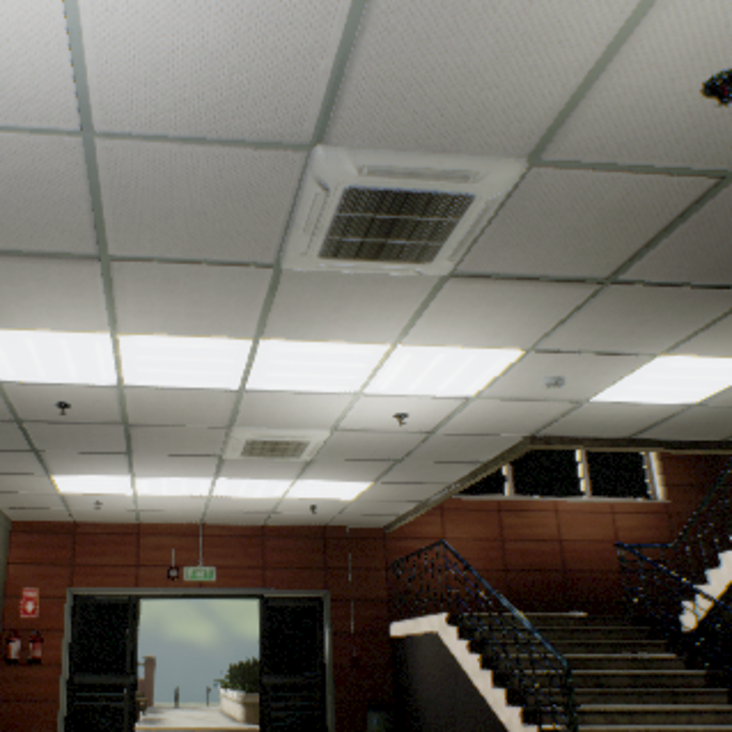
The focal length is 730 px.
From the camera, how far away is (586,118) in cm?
346

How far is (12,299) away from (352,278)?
83.2 inches

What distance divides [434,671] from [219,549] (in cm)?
372

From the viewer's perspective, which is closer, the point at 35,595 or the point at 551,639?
the point at 551,639

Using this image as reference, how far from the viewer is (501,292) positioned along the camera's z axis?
485 centimetres

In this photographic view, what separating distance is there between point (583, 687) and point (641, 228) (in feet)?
19.6

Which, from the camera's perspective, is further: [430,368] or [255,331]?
[430,368]

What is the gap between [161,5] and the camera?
103 inches

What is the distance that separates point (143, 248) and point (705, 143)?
8.91ft

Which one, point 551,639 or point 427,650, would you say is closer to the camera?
point 551,639

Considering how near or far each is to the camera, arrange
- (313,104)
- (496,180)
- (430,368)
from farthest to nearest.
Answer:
1. (430,368)
2. (496,180)
3. (313,104)

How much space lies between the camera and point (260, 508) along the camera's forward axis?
10.4 meters

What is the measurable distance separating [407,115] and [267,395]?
3.35m

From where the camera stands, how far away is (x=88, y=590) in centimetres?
1043

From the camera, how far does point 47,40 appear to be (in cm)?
267

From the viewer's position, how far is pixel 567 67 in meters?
3.18

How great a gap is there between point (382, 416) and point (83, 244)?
363cm

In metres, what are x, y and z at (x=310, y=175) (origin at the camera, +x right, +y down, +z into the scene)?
(-0.29, -0.87, 3.53)

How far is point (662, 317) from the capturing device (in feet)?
17.7

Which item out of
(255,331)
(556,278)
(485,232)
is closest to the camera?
(485,232)

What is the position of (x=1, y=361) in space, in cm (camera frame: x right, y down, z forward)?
(-276, -4, 516)

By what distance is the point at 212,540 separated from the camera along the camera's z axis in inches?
445

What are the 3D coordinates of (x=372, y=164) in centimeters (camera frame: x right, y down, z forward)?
(-1, -90, 350)
